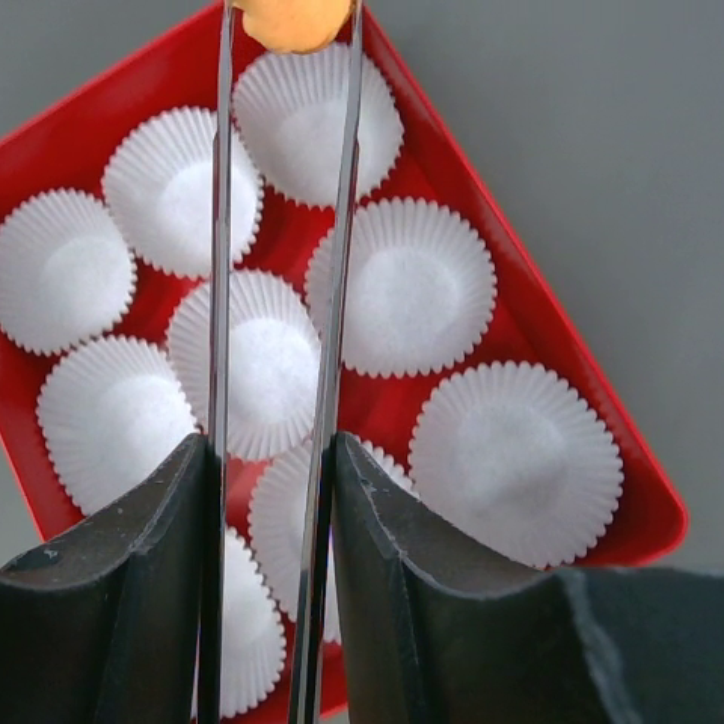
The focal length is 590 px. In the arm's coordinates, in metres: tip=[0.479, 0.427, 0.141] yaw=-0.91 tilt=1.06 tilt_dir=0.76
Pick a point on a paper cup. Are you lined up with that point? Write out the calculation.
Paper cup: pixel (516, 460)
Spot straight below the gripper: (314, 456)
Offset right in the picture ≈ 0.079 m
Offset up in the picture ≈ -0.001 m
Picture right, in the arm's axes = (cos(yaw), sin(yaw)) = (cos(-0.91), sin(-0.91)) = (0.614, -0.790)
Picture up, in the arm's axes = (-sin(yaw), cos(yaw)) = (0.790, 0.614)
Move = offset right · picture right + offset up · picture up = 0.079 · (0.614, -0.790) + (-0.001) · (0.790, 0.614) = (0.048, -0.063) m
Target = tip + move = (0.479, 0.427) + (0.048, -0.063) = (0.527, 0.364) m
Distance to move = √(0.048² + (-0.063)²) = 0.079 m
Lined up (within 0.02 m)? 0.079 ≥ 0.02, so no
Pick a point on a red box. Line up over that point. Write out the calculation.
Red box: pixel (64, 150)
Spot straight below the gripper: (314, 456)
Offset right in the picture ≈ -0.107 m
Offset up in the picture ≈ 0.133 m
Picture right, in the arm's axes = (cos(yaw), sin(yaw)) = (cos(-0.91), sin(-0.91)) = (0.614, -0.790)
Picture up, in the arm's axes = (-sin(yaw), cos(yaw)) = (0.790, 0.614)
Move = offset right · picture right + offset up · picture up = -0.107 · (0.614, -0.790) + 0.133 · (0.790, 0.614) = (0.039, 0.166) m
Target = tip + move = (0.479, 0.427) + (0.039, 0.166) = (0.518, 0.593) m
Distance to move = √(0.039² + 0.166²) = 0.171 m
Lined up before the move (within 0.02 m)? 0.171 ≥ 0.02, so no
